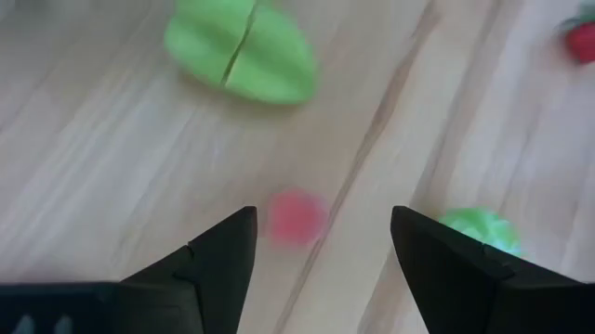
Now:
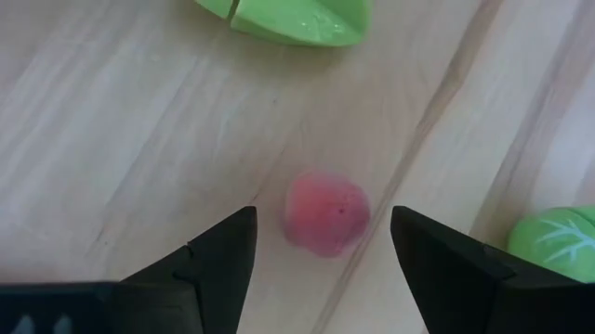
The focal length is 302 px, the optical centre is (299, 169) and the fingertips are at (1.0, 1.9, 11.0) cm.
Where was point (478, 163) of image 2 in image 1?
[403, 177]
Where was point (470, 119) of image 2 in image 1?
[394, 149]
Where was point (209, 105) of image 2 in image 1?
[204, 142]
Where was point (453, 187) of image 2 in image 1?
[386, 194]
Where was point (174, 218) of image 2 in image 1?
[180, 224]
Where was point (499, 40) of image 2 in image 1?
[412, 93]
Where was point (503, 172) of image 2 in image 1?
[422, 183]
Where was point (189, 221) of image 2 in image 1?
[191, 225]
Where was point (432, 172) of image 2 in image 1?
[370, 184]
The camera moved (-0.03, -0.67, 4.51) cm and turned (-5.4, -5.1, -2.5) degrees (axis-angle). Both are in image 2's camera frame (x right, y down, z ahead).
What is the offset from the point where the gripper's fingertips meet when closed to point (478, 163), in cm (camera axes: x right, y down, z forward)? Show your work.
Same point in image 1: (403, 177)
Lens distortion: small
Corrected for the turn = (403, 177) rotated by (5.4, 5.1, 2.5) degrees = (434, 154)
Parallax in x = 434 - 478 = -44 px
Pixels from centre = 434 - 299 = 135 px
Depth = (focal length · move right - pixels from centre · move ahead) / parallax = (302 · (-0.03) - 135 · 4.51) / (-44) = (-9.06 - 608.85) / (-44) = -617.91 / (-44) = 14.0 cm
Right of the camera = (x - centre x) · depth / focal length = (478 - 299) · 14.0 / 302 = 8.3 cm
Down from the camera = (y - centre y) · depth / focal length = (163 - 169) · 14.0 / 302 = -0.3 cm
Offset = (right, down, depth) - fingertips = (8.3, -0.3, 14.0) - (1.0, 1.9, 11.0) = (7.3, -2.2, 3.0) cm
Is that point where the fingertips would close? no
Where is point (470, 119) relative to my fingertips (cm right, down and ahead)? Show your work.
Same point in image 1: (394, 149)
Lens distortion: small
Corrected for the turn = (394, 149) rotated by (5.4, 5.1, 2.5) degrees = (427, 124)
Parallax in x = 427 - 470 = -43 px
Pixels from centre = 427 - 299 = 128 px
Depth = (focal length · move right - pixels from centre · move ahead) / parallax = (302 · (-0.03) - 128 · 4.51) / (-43) = (-9.06 - 577.28) / (-43) = -586.34 / (-43) = 13.6 cm
Right of the camera = (x - centre x) · depth / focal length = (470 - 299) · 13.6 / 302 = 7.7 cm
Down from the camera = (y - centre y) · depth / focal length = (119 - 169) · 13.6 / 302 = -2.3 cm
Offset = (right, down, depth) - fingertips = (7.7, -2.3, 13.6) - (1.0, 1.9, 11.0) = (6.7, -4.2, 2.6) cm
Is that point where the fingertips would close? no
